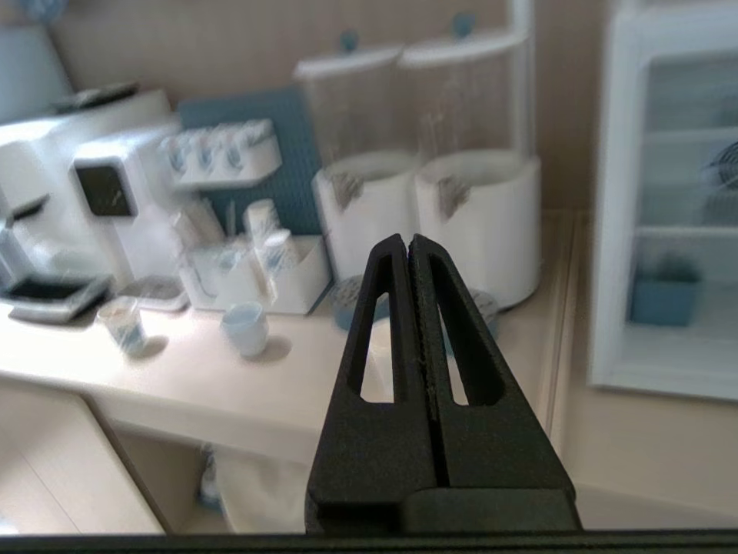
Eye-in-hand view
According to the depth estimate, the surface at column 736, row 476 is 55.4 cm from the camera.
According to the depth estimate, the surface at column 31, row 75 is 135.5 cm from the camera.
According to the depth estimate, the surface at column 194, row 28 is 125.0 cm from the camera.
